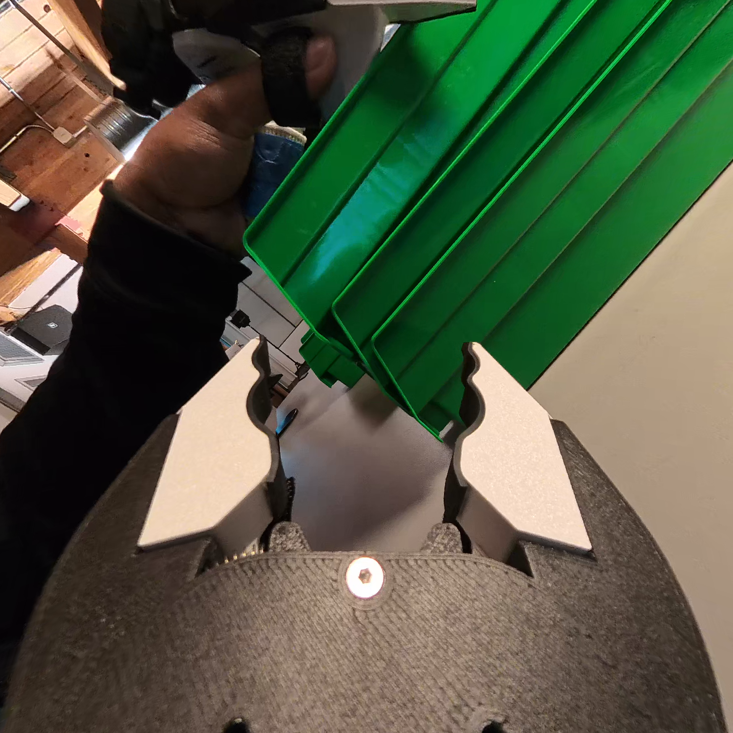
Which of these two is further from the camera: the surface at x=536, y=234, the surface at x=2, y=155?
Answer: The surface at x=2, y=155
Which of these two is further from the camera: the surface at x=239, y=646, the surface at x=711, y=223?
Answer: The surface at x=711, y=223
Which of these two is further from the camera: the surface at x=255, y=241, the surface at x=717, y=594?
Answer: The surface at x=255, y=241
How far into the scene is the surface at x=133, y=323, counting from the camera in cm?
Answer: About 19.8 centimetres
How long would a straight line from the surface at x=536, y=234 to the surface at x=255, y=241 be in cm?
Answer: About 14.8 centimetres
